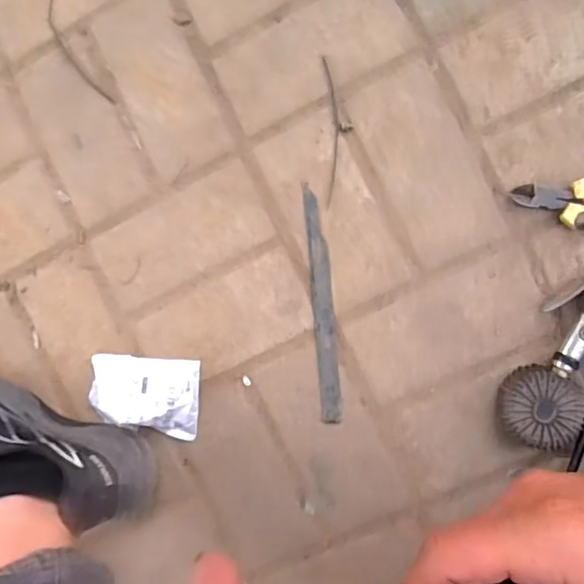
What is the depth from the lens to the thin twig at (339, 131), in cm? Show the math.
Edge pixels: (322, 55), (328, 209)
True size across the view: about 15.1 cm
Size in pixels = sqrt((328 - 322)^2 + (209 - 55)^2) = 154 px
Focal length: about 550 px
Distance = focal length * true size / size in pixels = 550 * 15.1 / 154 = 53.9 cm
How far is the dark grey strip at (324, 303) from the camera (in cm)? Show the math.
Edge pixels: (311, 189), (333, 424)
True size across the view: about 23.4 cm
Size in pixels = sqrt((333 - 311)^2 + (424 - 189)^2) = 236 px
Distance = focal length * true size / size in pixels = 550 * 23.4 / 236 = 54.5 cm
